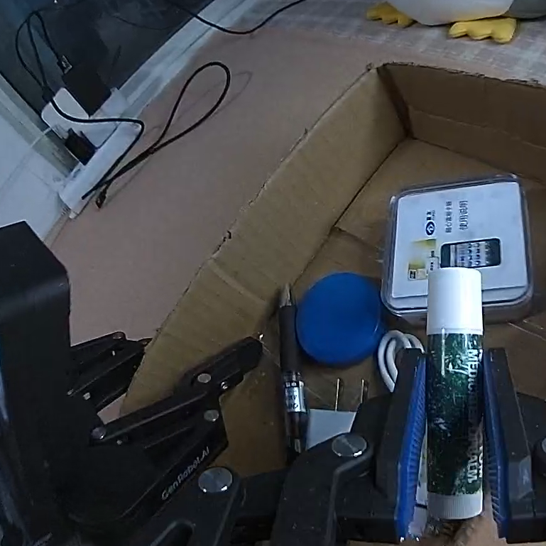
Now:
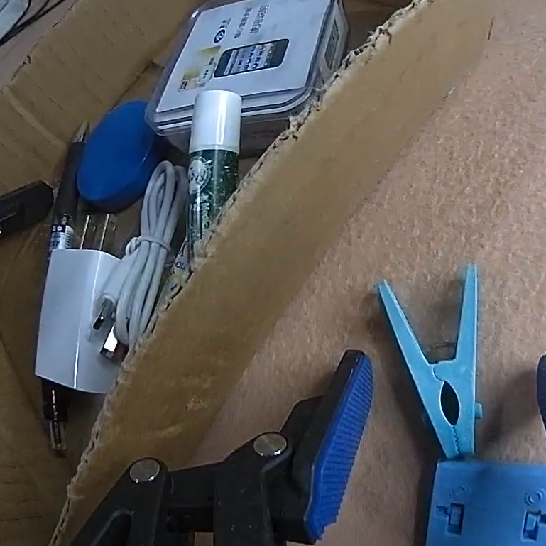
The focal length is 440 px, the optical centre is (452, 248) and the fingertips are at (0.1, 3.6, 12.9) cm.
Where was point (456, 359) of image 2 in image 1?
out of view
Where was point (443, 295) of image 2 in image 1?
out of view
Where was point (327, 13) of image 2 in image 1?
[522, 212]
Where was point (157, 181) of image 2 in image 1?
[390, 347]
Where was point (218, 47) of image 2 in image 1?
[433, 240]
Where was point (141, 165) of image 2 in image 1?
[374, 335]
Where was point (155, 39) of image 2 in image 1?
[337, 207]
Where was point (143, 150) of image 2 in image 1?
[373, 322]
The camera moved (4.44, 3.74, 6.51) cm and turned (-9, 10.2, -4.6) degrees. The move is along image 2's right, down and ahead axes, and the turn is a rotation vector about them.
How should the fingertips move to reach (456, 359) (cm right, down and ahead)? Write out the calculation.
Match in image 1: out of view, so can't triangulate
Depth: about 11.8 cm
Right of the camera = (x - centre x) * depth / focal length = (456 - 452) * 11.8 / 440 = 0.1 cm
Down from the camera = (y - centre y) * depth / focal length = (359 - 248) * 11.8 / 440 = 3.0 cm
From the fingertips = (right, down, depth) - fingertips = (0.1, 3.0, 11.8) - (0.1, 3.6, 12.9) = (0.0, -0.6, -1.1) cm
Is that point where the fingertips would close? yes
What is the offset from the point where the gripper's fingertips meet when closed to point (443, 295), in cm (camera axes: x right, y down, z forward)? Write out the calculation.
Match in image 1: out of view, so can't triangulate
Depth: about 13.6 cm
Right of the camera = (x - centre x) * depth / focal length = (443 - 452) * 13.6 / 440 = -0.3 cm
Down from the camera = (y - centre y) * depth / focal length = (295 - 248) * 13.6 / 440 = 1.5 cm
From the fingertips = (right, down, depth) - fingertips = (-0.3, 1.5, 13.6) - (0.1, 3.6, 12.9) = (-0.4, -2.1, 0.7) cm
Is that point where the fingertips would close? no
